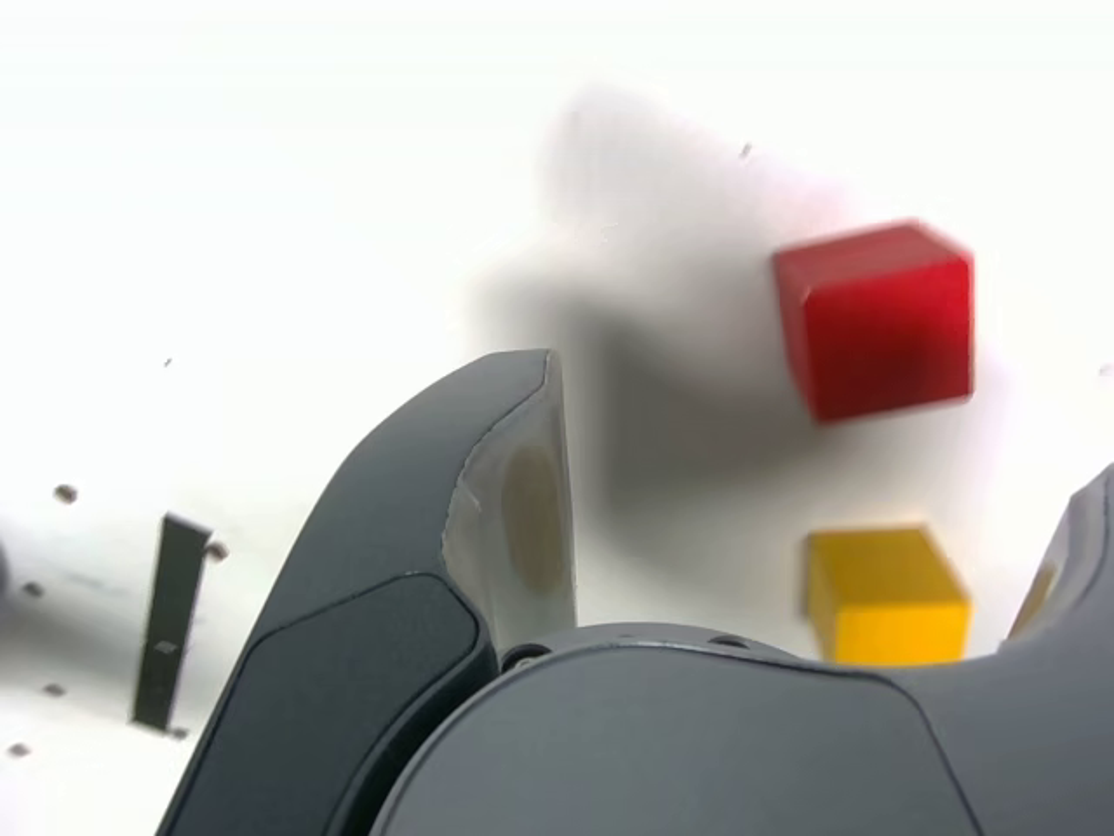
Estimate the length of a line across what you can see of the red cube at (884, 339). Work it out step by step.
Actual span ~ 5.2 cm
Endpoints: (866, 230), (896, 408)
Span in the image = sqrt((896 - 866)**2 + (408 - 230)**2) = 181 px
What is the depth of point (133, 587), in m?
0.299
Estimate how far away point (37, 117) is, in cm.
20.5
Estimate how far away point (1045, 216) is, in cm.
18.9
